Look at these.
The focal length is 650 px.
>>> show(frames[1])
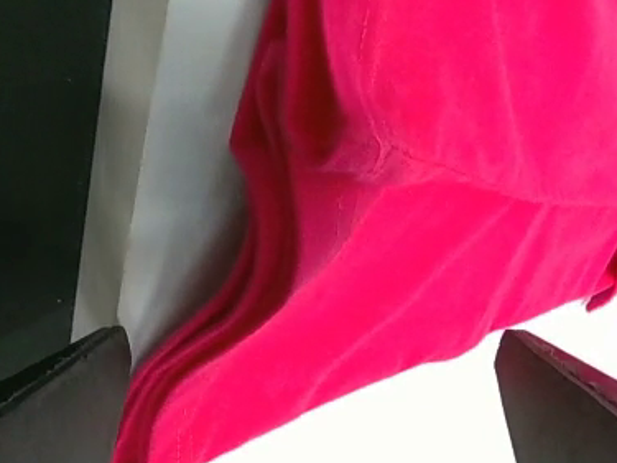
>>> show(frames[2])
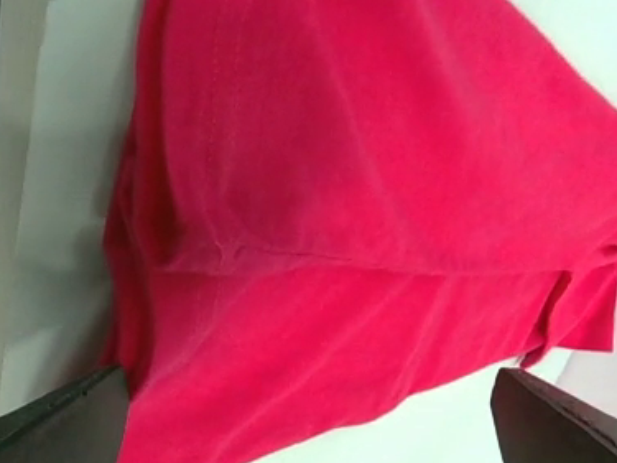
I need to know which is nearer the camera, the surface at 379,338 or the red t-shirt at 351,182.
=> the red t-shirt at 351,182
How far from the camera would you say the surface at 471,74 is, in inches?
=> 10in
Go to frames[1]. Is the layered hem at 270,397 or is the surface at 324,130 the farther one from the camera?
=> the layered hem at 270,397
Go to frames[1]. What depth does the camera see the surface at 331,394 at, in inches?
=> 9in
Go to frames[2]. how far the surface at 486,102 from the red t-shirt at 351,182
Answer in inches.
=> 4in
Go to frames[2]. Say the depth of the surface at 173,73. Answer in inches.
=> 6in
